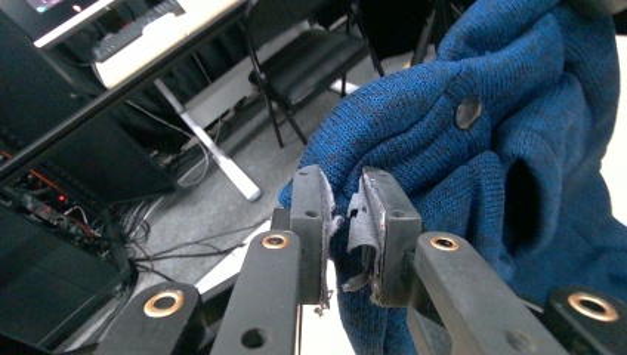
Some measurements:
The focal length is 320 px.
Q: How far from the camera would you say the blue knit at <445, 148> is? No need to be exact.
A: 10cm.
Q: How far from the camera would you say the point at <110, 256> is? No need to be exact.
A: 149cm.
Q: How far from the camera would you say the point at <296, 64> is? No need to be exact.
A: 126cm.
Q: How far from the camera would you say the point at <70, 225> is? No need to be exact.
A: 155cm.
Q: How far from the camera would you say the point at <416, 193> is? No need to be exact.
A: 11cm.
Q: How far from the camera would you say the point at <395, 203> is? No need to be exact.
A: 8cm.
